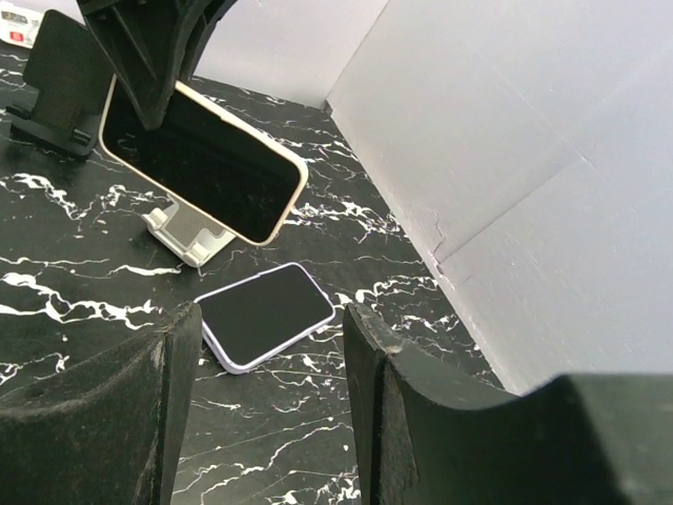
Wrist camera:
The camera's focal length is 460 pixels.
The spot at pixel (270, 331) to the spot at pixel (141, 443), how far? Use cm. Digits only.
32.8

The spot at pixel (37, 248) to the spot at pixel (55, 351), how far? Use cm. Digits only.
9.2

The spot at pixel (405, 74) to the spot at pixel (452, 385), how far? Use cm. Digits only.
74.1

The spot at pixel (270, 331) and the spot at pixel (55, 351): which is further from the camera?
spot at pixel (270, 331)

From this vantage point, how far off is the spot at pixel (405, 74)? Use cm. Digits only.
74.7

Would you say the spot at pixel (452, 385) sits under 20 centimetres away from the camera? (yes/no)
Yes.

